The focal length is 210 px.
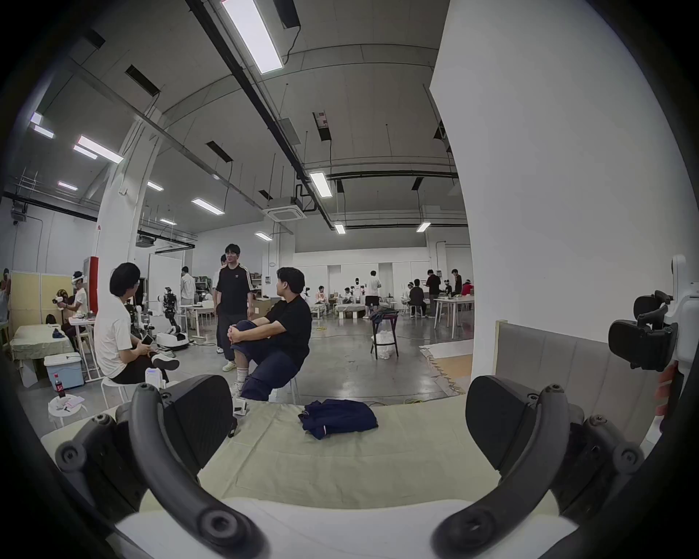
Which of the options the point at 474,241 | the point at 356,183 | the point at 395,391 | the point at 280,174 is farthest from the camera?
the point at 356,183

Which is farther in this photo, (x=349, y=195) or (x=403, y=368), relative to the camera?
(x=349, y=195)

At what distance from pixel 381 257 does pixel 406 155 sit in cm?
409.2

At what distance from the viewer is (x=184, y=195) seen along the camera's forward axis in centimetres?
632.9

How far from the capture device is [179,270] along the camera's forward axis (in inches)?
168.61

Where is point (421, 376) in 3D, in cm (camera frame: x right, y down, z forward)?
(82.6, 112.0, 215.3)

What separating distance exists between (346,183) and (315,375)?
7.308m

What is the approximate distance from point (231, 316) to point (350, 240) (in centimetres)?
663.3

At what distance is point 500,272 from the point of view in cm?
100.6

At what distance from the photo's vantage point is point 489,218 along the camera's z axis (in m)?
1.065

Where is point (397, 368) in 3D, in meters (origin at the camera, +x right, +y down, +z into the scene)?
(0.629, 1.152, 2.523)

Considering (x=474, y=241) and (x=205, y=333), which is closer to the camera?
(x=474, y=241)

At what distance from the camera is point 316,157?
587.7 cm

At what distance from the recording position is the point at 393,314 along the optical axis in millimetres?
2996

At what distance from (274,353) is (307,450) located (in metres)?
0.860

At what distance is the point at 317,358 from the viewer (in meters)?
3.103

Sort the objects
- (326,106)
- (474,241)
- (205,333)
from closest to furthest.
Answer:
1. (474,241)
2. (326,106)
3. (205,333)

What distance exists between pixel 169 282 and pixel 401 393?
214.29 inches

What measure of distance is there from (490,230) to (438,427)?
111.9 cm

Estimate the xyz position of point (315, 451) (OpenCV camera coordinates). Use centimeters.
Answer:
(-12.1, 60.5, 56.4)

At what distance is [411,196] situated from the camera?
337.61 inches

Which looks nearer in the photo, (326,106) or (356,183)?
(326,106)

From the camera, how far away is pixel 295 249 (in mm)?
8537
